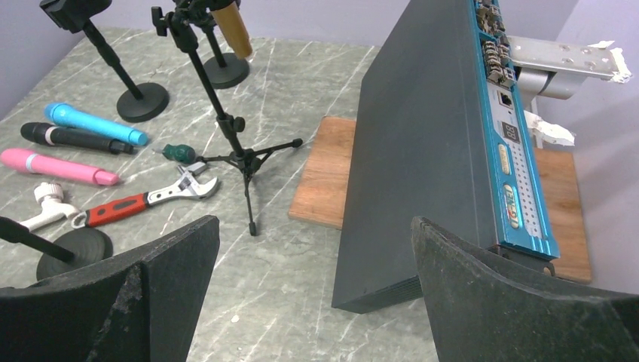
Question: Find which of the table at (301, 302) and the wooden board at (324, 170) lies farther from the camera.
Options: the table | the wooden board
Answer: the wooden board

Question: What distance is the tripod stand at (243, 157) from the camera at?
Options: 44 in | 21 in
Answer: 21 in

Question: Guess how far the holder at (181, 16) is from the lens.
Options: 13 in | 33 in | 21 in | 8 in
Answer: 13 in

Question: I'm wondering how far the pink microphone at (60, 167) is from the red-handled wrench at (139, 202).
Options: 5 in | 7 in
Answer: 7 in

